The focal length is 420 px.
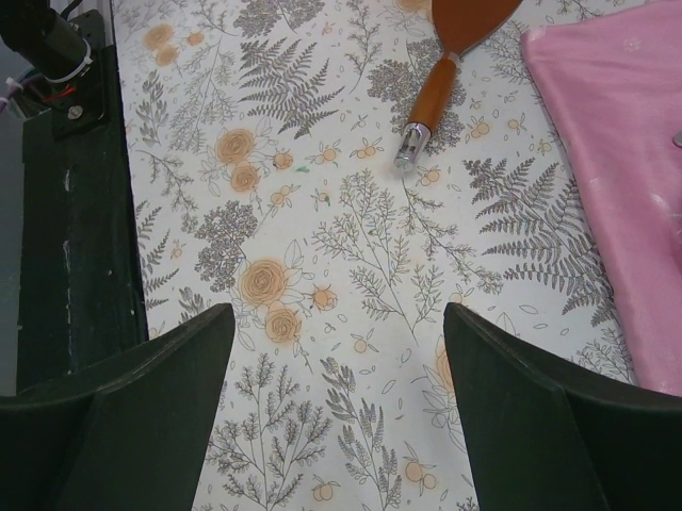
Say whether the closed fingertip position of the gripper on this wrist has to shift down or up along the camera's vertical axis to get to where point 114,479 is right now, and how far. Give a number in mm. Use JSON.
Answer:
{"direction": "down", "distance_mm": 20}

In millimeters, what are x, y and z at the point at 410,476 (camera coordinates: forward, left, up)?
(269, -45, -140)

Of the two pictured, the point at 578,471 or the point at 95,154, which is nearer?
the point at 578,471

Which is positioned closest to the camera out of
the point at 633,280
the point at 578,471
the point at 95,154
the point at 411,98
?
the point at 578,471

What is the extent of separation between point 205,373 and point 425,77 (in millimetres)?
349

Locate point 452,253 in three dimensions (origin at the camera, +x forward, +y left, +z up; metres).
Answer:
(0.316, -0.084, 0.005)

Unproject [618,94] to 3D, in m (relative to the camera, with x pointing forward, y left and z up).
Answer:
(0.324, -0.217, 0.130)

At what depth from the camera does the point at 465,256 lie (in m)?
0.313

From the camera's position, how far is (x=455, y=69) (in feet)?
1.178

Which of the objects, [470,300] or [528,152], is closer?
[470,300]

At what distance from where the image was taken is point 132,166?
426 mm

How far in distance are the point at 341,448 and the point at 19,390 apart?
11.46 inches

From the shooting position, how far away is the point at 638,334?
0.257m

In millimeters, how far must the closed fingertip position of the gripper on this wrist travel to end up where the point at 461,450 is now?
176

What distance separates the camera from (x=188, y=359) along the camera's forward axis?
107 millimetres

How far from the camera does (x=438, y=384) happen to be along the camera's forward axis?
285mm

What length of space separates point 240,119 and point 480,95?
227 millimetres

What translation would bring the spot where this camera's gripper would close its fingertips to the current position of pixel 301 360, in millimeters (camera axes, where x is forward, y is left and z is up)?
(164, 29, -56)

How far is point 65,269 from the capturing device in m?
0.398

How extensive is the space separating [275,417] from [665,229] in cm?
29.9

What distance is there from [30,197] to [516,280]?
49.0cm

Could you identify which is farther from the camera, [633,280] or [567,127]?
[567,127]

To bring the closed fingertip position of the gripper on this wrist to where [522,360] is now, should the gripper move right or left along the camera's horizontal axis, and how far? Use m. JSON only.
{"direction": "right", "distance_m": 0.041}

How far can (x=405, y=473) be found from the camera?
10.63 inches

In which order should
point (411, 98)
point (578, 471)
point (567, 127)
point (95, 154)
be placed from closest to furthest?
point (578, 471), point (567, 127), point (411, 98), point (95, 154)

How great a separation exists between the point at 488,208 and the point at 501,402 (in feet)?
0.818

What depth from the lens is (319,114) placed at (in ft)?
1.294
